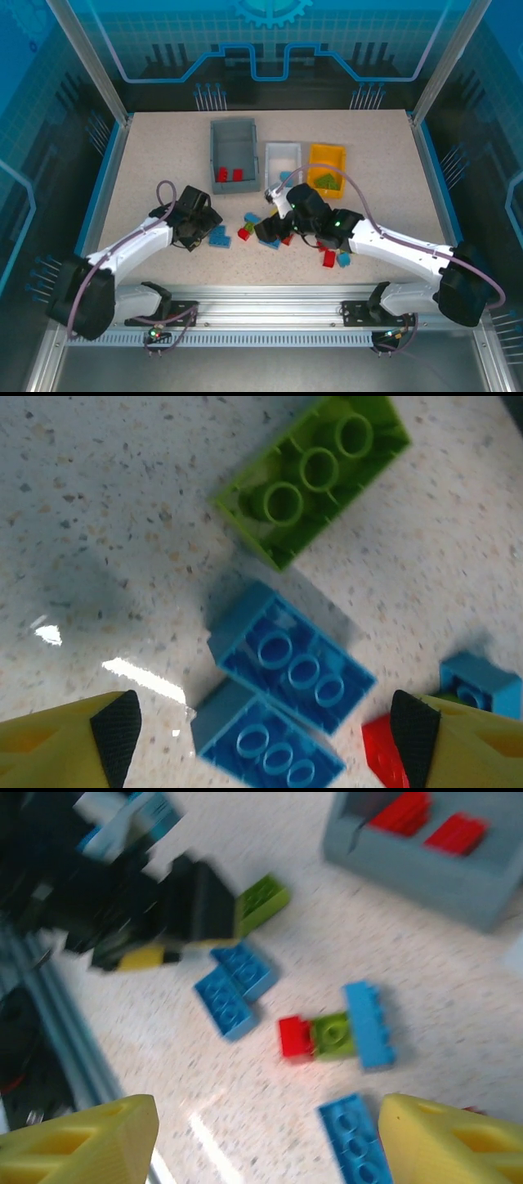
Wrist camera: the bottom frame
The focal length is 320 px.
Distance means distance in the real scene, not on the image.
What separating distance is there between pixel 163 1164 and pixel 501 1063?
0.269 metres

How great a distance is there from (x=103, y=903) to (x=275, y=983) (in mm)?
159

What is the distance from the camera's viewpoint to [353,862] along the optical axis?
272 millimetres

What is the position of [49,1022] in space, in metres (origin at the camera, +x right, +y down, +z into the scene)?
(-0.254, 0.037, 0.377)

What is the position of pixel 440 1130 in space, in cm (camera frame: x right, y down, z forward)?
(3.8, 3.0, 6.7)

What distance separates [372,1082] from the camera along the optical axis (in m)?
0.238

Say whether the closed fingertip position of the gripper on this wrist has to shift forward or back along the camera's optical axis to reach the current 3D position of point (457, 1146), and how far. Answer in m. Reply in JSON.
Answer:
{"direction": "back", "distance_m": 0.032}

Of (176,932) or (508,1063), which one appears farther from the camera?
(508,1063)

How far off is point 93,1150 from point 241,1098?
21.3cm

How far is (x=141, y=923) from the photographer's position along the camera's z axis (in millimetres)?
185

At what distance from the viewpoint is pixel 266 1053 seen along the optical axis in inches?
10.81

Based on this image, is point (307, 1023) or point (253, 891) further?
point (253, 891)

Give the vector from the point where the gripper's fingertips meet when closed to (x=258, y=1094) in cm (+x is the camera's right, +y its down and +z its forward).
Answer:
(-0.5, 5.0, 16.9)

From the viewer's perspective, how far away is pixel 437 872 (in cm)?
22.8

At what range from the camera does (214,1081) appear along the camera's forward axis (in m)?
0.279

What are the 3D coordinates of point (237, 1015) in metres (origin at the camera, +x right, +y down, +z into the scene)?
(-0.022, 0.021, 0.275)

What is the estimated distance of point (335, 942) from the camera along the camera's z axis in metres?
0.295

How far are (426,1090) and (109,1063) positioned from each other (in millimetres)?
290

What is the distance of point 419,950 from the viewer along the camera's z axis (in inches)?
10.47

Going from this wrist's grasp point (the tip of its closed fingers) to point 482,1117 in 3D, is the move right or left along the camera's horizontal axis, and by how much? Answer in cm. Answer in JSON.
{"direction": "right", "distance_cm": 4.9}

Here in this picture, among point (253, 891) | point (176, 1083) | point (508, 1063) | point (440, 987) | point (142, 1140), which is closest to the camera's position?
point (142, 1140)

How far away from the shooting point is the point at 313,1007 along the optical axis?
0.908 ft

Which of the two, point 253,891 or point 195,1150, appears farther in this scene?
point 253,891

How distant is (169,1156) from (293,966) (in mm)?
197

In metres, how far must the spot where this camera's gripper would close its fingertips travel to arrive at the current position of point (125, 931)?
0.138

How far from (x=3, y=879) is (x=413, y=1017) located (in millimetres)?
273

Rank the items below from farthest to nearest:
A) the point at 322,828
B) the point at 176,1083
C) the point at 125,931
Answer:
the point at 322,828, the point at 176,1083, the point at 125,931
